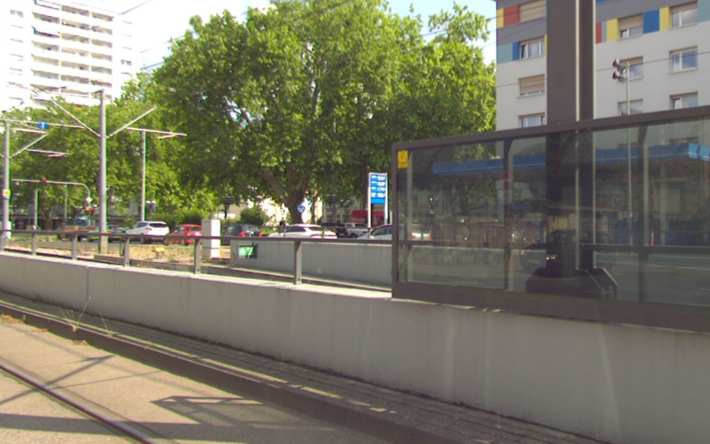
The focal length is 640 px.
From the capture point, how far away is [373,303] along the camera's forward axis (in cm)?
1583

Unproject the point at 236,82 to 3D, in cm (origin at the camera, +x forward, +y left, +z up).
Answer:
(5007, 875, 1030)

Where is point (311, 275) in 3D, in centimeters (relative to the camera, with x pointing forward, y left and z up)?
(1918, 120, -149)

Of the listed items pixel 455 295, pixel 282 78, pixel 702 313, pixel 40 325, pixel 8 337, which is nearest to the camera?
pixel 8 337

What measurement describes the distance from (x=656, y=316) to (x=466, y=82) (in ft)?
167

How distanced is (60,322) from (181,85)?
42203mm

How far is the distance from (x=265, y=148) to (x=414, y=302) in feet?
117

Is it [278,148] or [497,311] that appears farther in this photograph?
[278,148]

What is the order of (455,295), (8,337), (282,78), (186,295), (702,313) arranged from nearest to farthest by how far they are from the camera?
1. (186,295)
2. (8,337)
3. (702,313)
4. (455,295)
5. (282,78)

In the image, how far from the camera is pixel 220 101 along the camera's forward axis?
51.8 m

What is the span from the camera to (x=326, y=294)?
1740 cm

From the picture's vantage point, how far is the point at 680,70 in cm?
3841

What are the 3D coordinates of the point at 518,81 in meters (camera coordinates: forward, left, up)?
(48.02, -12.57, 10.53)

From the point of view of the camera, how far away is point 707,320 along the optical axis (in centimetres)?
1052

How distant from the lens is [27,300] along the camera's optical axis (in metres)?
11.8

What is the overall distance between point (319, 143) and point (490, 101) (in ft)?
60.0

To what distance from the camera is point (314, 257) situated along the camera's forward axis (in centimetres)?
1905

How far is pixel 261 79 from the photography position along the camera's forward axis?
47.5 meters

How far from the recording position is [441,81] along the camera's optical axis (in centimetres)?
5457

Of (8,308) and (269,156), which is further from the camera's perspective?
(269,156)

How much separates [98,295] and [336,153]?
4353 cm

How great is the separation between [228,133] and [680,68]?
3280 centimetres

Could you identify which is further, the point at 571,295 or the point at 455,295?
the point at 455,295
